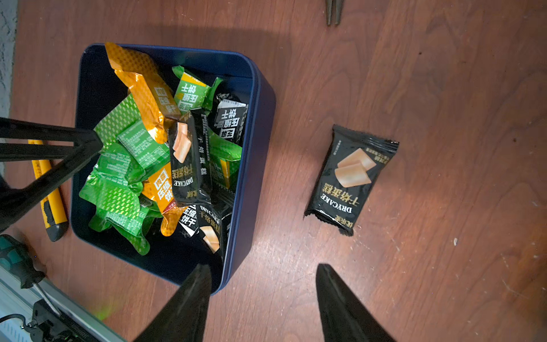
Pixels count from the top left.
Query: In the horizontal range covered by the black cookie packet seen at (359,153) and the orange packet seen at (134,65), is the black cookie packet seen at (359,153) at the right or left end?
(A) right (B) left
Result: A
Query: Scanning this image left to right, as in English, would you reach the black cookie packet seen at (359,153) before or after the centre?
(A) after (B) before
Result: A
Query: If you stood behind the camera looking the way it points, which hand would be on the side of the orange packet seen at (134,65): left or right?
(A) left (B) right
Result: A
